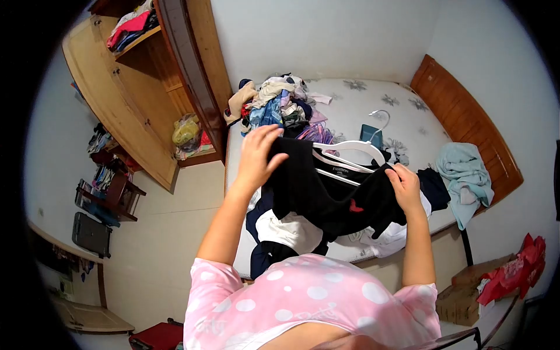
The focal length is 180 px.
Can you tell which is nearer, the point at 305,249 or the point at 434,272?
the point at 434,272

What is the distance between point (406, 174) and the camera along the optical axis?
32.6 centimetres

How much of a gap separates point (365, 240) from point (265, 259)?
0.572m

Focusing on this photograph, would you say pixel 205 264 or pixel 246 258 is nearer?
pixel 205 264

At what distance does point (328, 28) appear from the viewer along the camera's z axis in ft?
4.300

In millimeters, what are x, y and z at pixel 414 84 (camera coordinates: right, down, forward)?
(1536, -1260, 1698)

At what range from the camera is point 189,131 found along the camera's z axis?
5.167ft

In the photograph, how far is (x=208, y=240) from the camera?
0.358 meters

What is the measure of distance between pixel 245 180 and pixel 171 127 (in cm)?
191.4

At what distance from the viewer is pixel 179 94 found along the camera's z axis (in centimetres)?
157.6

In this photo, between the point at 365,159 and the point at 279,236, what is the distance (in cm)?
82.1

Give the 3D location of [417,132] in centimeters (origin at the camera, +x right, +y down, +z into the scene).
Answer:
(118.4, -47.7, 141.7)

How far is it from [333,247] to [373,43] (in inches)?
82.99

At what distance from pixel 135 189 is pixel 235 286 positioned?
8.440ft

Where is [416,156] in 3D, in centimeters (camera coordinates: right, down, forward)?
(99.2, -20.1, 123.2)

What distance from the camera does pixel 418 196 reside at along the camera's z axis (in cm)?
32.6

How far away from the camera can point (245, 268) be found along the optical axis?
884 mm

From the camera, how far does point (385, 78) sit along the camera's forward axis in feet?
5.934

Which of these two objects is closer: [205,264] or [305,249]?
[205,264]

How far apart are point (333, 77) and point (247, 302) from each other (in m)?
2.126

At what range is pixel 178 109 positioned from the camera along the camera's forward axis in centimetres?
164.8
